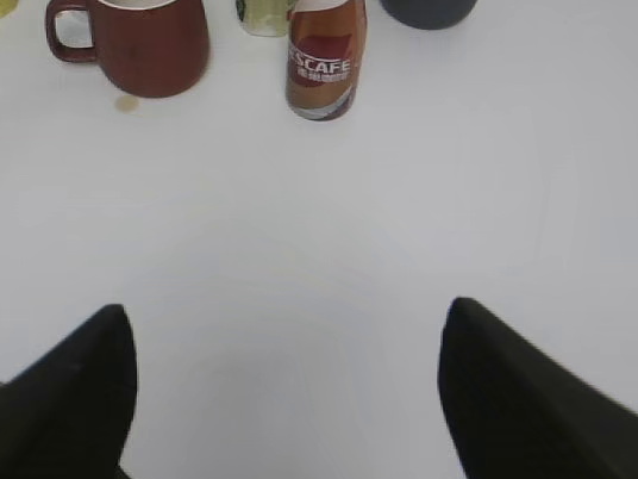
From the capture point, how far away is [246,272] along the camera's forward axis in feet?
1.24

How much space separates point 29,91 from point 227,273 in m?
0.23

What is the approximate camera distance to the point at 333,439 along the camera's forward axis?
0.33 metres

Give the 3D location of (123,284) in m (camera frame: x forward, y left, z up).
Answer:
(0.366, 0.124, -0.028)

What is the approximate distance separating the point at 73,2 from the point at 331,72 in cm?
19.5

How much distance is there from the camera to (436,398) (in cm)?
34.4

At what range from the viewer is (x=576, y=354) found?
14.39 inches

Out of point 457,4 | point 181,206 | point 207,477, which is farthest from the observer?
point 457,4

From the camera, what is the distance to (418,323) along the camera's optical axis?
368mm

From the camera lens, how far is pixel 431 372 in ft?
1.15

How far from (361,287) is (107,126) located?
0.741ft

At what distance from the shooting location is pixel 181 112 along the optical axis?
0.45 m

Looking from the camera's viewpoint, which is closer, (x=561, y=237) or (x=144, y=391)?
(x=144, y=391)

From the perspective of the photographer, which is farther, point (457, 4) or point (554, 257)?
point (457, 4)

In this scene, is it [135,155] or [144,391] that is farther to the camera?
[135,155]

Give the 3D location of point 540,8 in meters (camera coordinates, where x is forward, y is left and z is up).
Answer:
(0.546, -0.204, 0.213)

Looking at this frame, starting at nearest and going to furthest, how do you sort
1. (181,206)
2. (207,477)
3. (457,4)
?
(207,477), (181,206), (457,4)

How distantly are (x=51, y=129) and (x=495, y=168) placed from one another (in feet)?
1.09

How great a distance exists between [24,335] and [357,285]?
205mm

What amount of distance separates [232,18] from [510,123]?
0.832 ft

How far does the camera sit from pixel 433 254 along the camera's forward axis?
15.55 inches

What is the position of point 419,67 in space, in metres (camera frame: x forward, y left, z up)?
(0.494, -0.085, 0.145)

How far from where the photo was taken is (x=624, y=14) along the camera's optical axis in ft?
1.80
